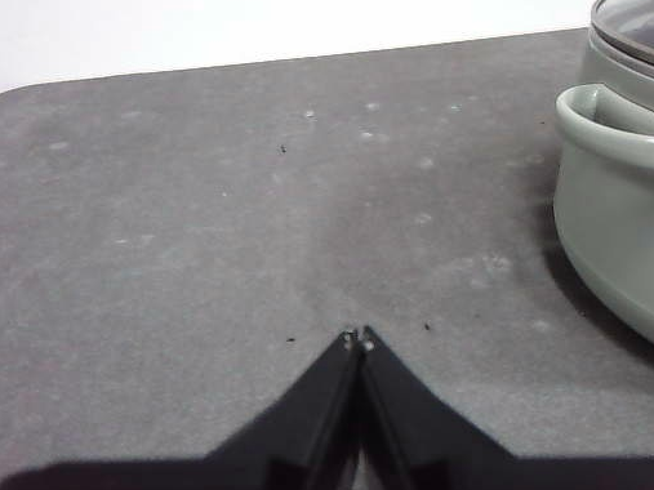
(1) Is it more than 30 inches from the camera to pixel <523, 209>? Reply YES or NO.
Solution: NO
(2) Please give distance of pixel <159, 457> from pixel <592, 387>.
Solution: I'd say 7.7 inches.
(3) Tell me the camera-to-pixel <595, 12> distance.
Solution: Somewhere near 11.1 inches.
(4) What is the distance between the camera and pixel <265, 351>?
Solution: 12.0 inches from the camera.
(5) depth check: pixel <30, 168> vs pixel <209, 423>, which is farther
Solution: Pixel <30, 168>.
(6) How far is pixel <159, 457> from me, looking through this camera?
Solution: 10.2 inches from the camera.
